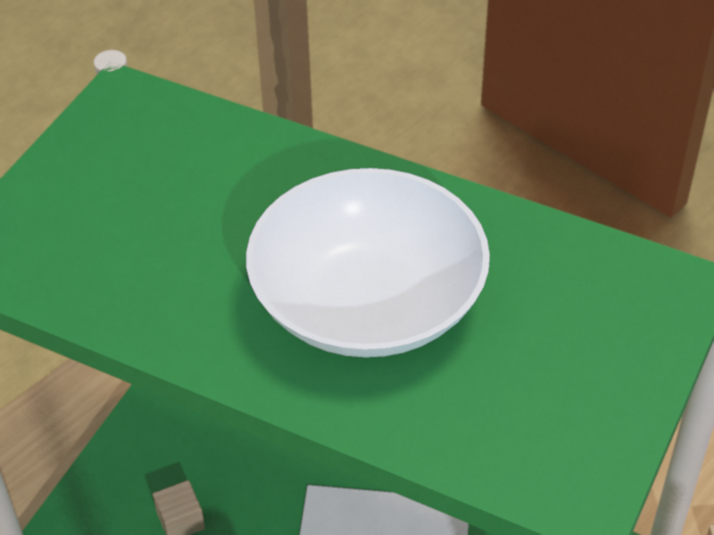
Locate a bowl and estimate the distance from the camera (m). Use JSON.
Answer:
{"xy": [368, 261], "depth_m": 0.735}

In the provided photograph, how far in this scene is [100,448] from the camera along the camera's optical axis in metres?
0.991

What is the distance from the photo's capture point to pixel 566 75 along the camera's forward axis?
85.37 inches

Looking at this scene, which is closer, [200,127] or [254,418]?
[254,418]

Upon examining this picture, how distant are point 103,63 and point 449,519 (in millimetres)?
371

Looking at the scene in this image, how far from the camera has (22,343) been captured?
2042mm

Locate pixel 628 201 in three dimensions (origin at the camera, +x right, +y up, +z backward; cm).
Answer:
(42.2, 10.3, -221.5)

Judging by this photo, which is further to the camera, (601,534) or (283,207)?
(283,207)

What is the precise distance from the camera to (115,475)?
38.42 inches

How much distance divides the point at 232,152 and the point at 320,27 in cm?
174.8

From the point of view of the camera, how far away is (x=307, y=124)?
74.43 inches

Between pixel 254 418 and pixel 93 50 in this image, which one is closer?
pixel 254 418

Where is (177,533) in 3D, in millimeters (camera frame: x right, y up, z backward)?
(-118, -175, -936)

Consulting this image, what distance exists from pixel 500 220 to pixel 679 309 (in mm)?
106

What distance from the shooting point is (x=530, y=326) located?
710 mm

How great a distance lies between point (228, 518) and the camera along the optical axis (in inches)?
37.49

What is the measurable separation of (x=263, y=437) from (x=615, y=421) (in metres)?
0.167

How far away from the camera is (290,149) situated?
0.797m
